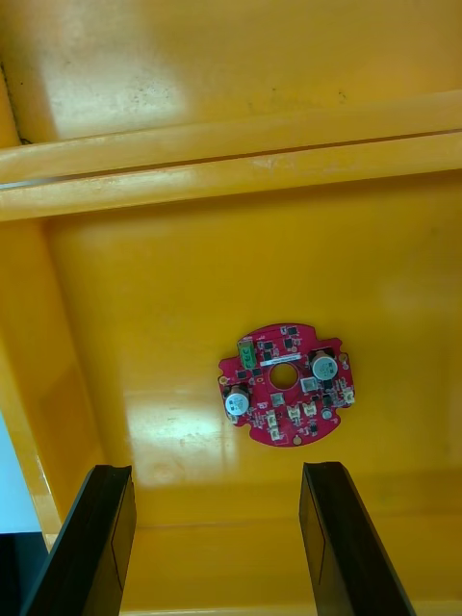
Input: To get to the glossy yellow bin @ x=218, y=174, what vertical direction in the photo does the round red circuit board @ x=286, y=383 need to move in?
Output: Up.
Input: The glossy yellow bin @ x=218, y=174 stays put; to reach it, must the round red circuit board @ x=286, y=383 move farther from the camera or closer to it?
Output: Closer.
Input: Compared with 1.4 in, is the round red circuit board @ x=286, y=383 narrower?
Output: Nope.
